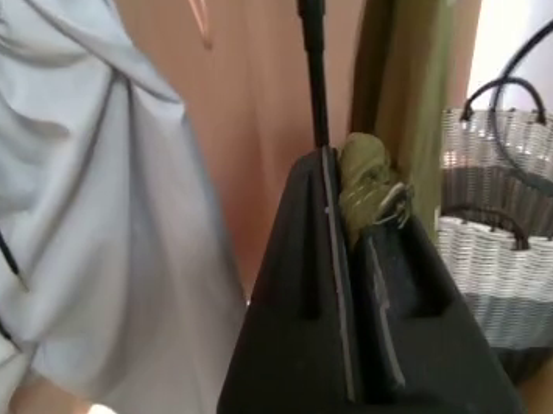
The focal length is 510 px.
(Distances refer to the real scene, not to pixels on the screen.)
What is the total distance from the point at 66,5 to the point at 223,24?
469 millimetres

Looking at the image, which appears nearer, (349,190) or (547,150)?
(349,190)

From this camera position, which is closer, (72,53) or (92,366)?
(72,53)

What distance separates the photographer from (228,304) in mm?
432

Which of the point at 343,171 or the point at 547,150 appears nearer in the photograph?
the point at 343,171

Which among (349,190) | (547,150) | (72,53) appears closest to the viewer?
(349,190)

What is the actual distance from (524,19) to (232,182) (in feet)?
2.755

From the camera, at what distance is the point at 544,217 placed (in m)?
0.947

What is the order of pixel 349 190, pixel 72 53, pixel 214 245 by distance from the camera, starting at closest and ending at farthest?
pixel 349 190 → pixel 72 53 → pixel 214 245

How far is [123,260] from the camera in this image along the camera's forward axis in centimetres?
40.0

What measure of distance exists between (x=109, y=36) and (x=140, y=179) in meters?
0.109

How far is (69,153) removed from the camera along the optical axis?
0.312 meters

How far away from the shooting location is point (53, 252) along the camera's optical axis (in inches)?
15.22

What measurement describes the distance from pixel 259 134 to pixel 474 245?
0.375 metres

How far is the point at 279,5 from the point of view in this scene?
0.743m

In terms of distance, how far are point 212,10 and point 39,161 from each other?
0.408 metres

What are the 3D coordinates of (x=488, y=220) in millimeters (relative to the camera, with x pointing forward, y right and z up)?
(983, 418, -26)

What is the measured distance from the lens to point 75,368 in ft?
1.733

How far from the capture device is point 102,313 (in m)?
0.454

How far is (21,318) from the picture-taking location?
0.439 m

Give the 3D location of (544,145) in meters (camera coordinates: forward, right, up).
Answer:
(0.881, 0.480, 0.111)

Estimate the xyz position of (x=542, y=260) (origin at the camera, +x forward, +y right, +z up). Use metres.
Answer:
(0.708, 0.380, -0.077)

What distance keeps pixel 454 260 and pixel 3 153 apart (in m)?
0.608
